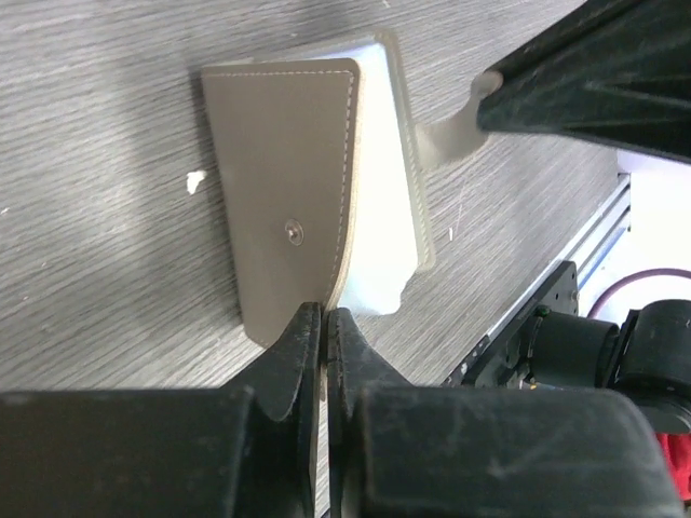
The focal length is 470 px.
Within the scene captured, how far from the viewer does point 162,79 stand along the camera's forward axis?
163 mm

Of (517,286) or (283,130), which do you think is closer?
(283,130)

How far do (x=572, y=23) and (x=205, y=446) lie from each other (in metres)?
0.166

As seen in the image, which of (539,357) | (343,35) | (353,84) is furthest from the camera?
(539,357)

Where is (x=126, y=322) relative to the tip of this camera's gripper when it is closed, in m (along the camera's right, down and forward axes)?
(-0.071, 0.004, 0.014)

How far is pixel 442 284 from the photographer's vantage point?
0.311 meters

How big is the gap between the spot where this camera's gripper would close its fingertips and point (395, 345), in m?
0.142

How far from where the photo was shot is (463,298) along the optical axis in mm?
333

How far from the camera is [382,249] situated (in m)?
0.179

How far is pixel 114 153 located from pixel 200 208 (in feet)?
0.120

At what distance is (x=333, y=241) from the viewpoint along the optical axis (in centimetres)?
13.9

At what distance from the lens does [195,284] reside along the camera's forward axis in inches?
7.15

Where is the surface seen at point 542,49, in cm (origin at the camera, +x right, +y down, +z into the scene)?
(6.4, -6.9, 15.4)

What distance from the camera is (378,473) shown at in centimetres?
3.1

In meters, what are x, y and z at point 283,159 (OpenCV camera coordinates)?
(-0.020, -0.031, 0.147)

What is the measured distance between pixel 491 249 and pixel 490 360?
84 mm

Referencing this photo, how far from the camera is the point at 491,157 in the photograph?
1.111 ft

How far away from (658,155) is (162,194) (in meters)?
0.174

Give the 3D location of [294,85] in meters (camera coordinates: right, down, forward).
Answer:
(-0.015, -0.051, 0.137)

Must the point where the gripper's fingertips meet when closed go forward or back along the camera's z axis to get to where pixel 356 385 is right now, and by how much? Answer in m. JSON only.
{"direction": "back", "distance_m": 0.065}

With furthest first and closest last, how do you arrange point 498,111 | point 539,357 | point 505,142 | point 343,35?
1. point 539,357
2. point 505,142
3. point 343,35
4. point 498,111

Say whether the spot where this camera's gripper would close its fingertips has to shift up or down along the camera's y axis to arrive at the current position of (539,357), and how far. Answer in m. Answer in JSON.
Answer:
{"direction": "down", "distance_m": 0.061}

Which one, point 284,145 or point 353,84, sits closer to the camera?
point 353,84

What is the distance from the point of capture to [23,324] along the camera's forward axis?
0.140 m

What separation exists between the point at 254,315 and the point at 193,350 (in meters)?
0.028

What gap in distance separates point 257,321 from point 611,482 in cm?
16.1

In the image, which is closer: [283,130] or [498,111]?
[283,130]
